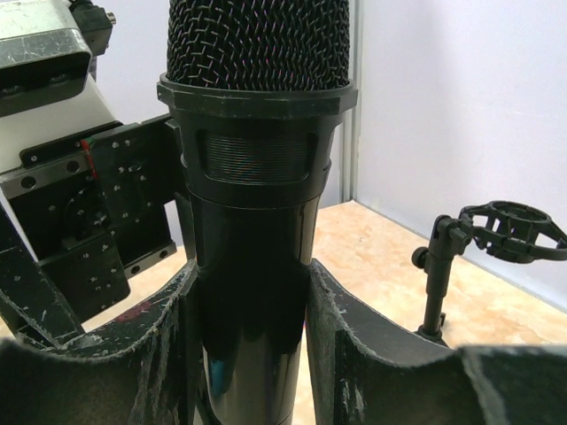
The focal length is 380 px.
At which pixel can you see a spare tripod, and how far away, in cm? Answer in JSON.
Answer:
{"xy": [502, 238], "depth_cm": 33.5}

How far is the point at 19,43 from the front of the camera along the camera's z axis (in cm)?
13.1

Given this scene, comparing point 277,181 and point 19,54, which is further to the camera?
point 19,54

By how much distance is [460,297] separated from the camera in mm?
550

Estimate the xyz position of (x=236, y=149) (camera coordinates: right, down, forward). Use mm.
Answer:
(-11, -14, 87)

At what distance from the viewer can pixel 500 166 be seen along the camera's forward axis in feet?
1.92

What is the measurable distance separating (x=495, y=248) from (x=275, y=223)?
1.067 ft

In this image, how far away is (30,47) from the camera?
13.3 centimetres

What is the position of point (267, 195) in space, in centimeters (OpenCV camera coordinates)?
(-0.4, -0.4, 9.4)

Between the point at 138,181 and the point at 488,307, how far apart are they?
1.667ft

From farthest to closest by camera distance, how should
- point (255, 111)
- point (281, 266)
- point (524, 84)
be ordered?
point (524, 84)
point (281, 266)
point (255, 111)

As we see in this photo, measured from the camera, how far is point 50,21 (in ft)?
0.45

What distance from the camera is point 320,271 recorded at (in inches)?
5.03

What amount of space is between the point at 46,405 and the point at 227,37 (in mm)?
71

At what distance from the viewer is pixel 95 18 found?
15.1cm

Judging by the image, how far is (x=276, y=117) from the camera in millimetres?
81

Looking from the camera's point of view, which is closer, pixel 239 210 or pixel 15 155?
pixel 239 210

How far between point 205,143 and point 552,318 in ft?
1.89
